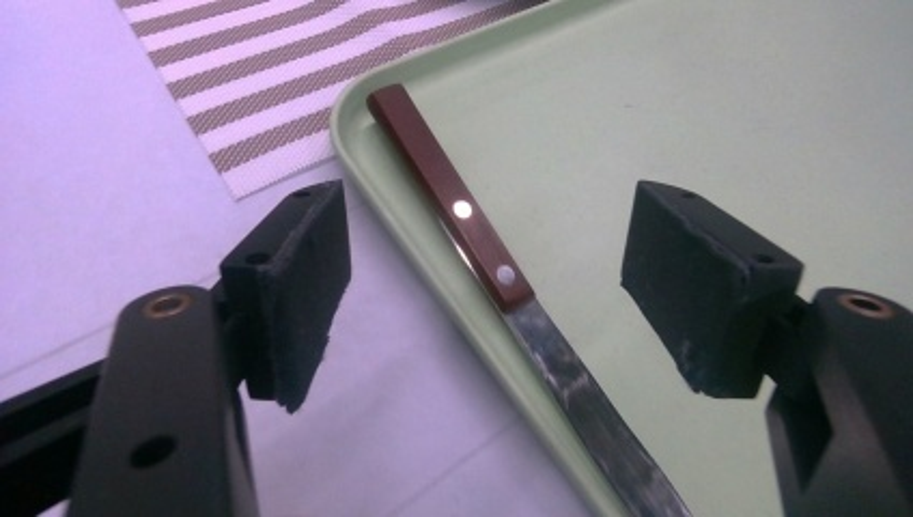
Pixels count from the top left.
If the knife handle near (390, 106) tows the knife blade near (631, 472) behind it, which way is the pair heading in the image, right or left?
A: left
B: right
A
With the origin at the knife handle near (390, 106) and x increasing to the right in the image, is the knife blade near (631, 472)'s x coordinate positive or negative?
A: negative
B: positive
B
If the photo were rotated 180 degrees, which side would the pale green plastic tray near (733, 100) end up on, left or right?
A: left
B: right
A
